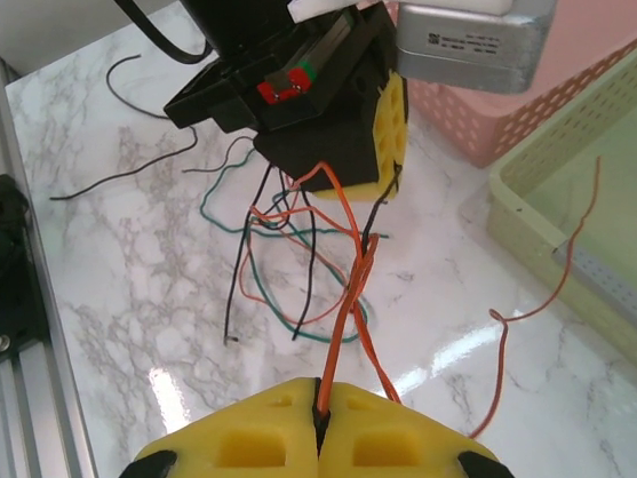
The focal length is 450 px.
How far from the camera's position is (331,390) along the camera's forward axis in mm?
83

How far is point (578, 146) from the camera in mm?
364

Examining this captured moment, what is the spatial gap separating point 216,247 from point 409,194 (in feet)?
0.572

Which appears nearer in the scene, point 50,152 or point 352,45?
point 352,45

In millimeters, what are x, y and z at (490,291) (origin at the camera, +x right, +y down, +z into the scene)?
(130, 39, 342)

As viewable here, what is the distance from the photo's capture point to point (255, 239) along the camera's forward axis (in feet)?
1.293

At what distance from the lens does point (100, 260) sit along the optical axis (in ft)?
1.348

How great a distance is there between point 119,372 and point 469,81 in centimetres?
34.1

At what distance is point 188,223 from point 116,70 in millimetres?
245

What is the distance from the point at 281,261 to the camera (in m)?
0.381

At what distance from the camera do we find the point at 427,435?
0.069 meters

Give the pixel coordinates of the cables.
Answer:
(312, 254)

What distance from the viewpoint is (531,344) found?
321 mm

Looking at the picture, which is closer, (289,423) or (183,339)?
(289,423)

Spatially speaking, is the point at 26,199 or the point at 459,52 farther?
the point at 26,199

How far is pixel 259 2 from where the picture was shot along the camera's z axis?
0.494 feet

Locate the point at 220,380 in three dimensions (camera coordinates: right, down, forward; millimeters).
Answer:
(-75, 108, 346)

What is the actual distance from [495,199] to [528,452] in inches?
6.51
